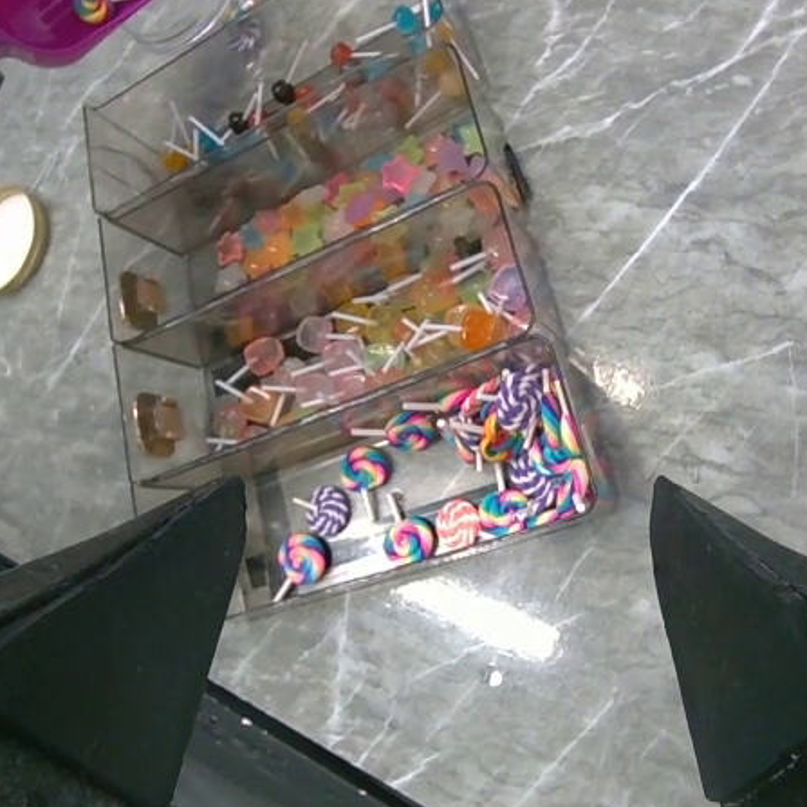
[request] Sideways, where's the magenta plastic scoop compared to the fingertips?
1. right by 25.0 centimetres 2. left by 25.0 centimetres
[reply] 2
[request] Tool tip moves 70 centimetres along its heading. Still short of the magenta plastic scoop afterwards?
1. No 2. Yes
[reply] 1
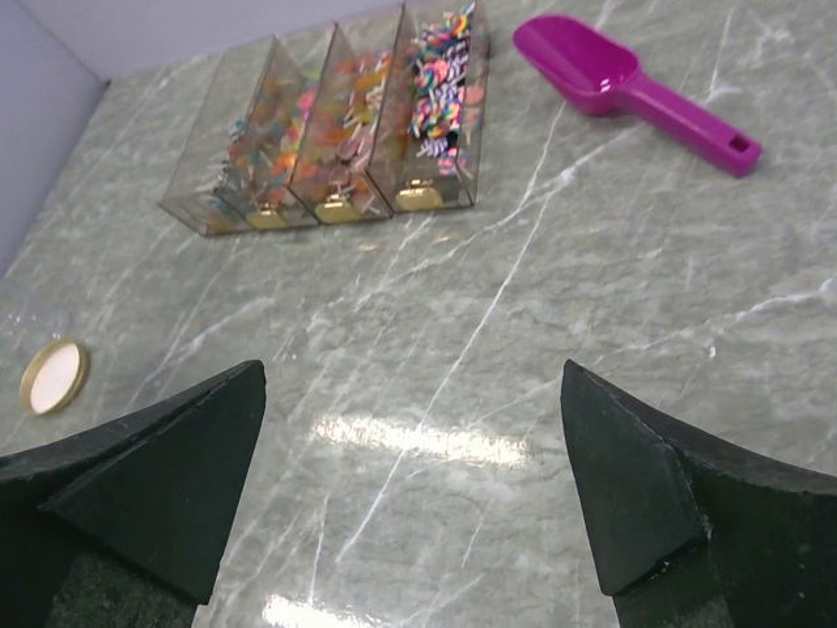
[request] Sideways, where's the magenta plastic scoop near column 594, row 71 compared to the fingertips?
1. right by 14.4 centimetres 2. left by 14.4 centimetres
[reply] 1
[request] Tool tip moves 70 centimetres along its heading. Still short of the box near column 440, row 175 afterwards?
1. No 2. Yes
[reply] 1
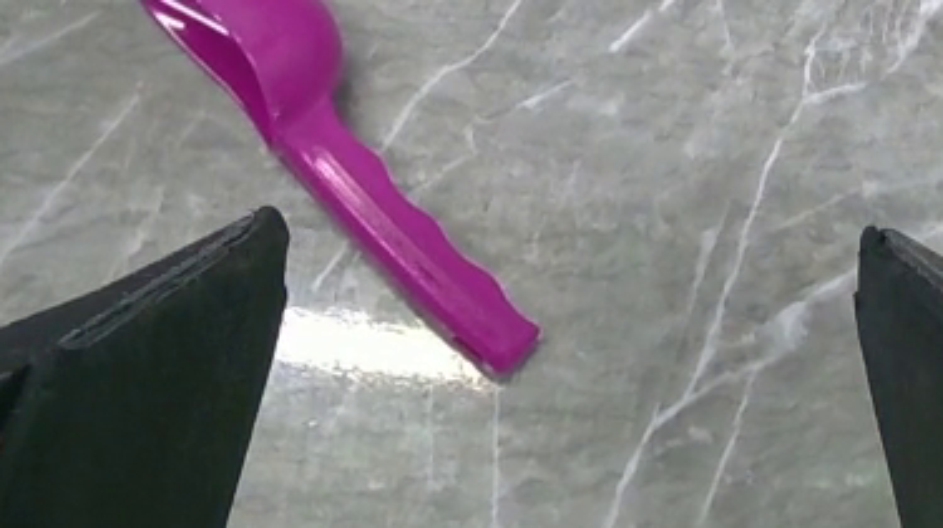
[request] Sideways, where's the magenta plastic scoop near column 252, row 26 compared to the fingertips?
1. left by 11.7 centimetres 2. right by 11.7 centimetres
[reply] 1
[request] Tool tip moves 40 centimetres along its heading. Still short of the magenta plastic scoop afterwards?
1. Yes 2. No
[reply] 2
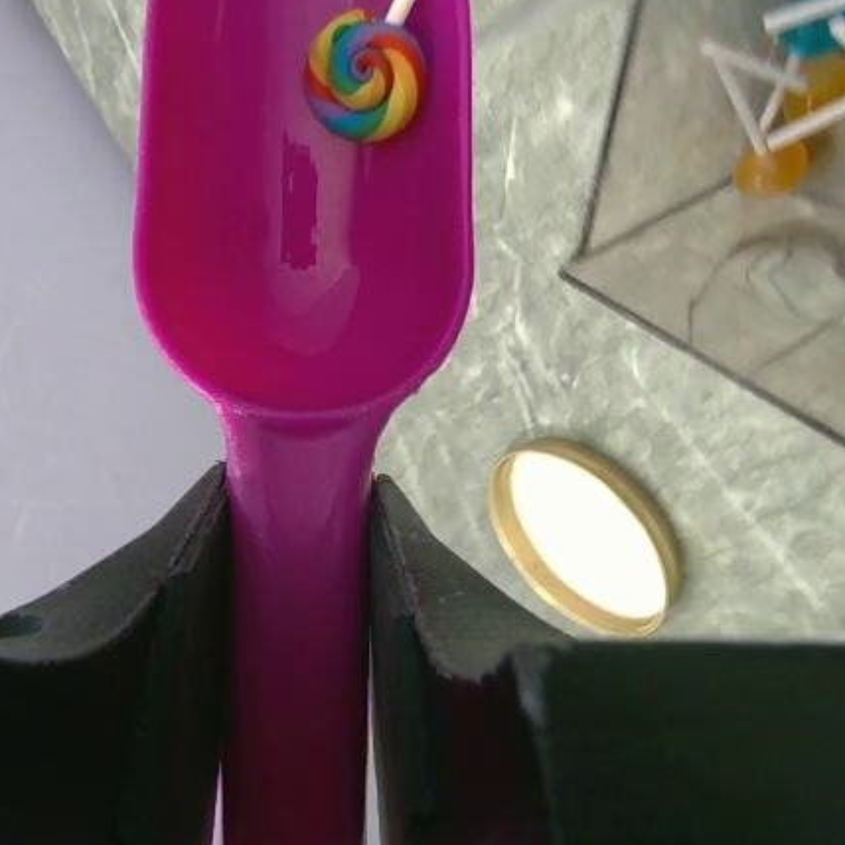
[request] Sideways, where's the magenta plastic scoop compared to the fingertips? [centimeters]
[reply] left by 0.1 centimetres
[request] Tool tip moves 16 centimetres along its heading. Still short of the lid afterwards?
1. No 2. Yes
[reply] 1
